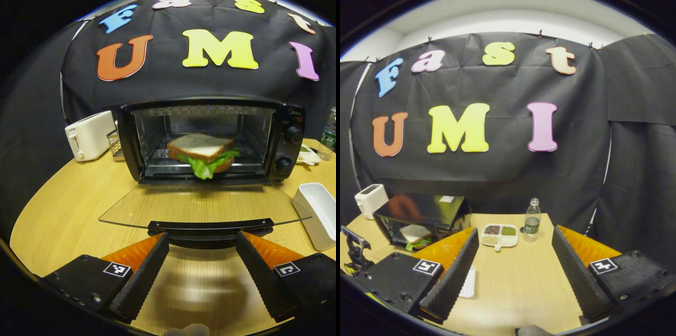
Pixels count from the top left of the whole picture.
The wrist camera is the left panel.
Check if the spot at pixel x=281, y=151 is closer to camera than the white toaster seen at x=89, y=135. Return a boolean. True
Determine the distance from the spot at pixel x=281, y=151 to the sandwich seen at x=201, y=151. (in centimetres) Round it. Around 14 centimetres
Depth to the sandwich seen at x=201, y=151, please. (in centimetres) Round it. Around 24 centimetres
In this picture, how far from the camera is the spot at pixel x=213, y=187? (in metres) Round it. Around 0.28 metres
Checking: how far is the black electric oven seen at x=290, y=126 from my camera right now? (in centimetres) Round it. Around 17 centimetres
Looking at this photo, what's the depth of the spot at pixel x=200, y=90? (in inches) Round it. Around 20 inches
